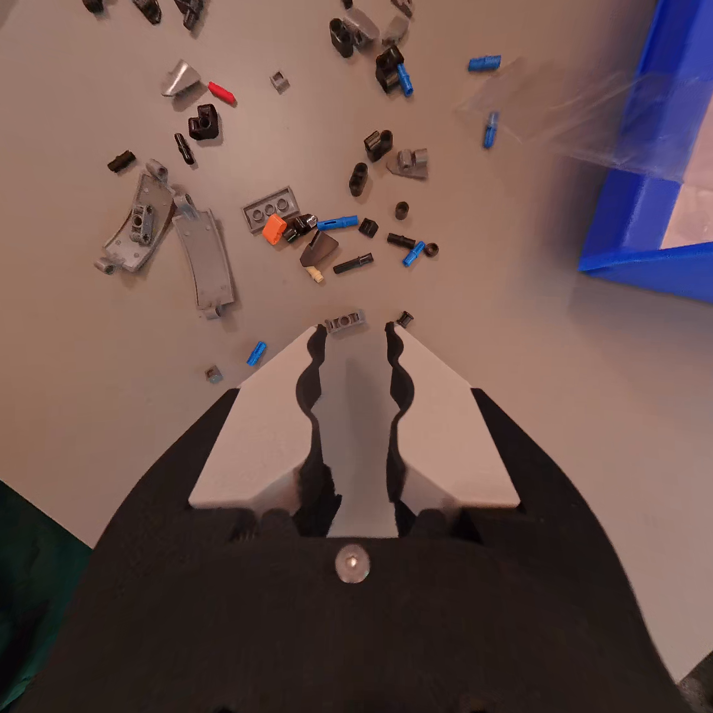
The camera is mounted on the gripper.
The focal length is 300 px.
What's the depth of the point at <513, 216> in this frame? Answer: 16.9 cm
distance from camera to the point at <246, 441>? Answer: 7.5 cm
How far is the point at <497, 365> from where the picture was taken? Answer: 17.7 cm
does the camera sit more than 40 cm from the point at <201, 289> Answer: no
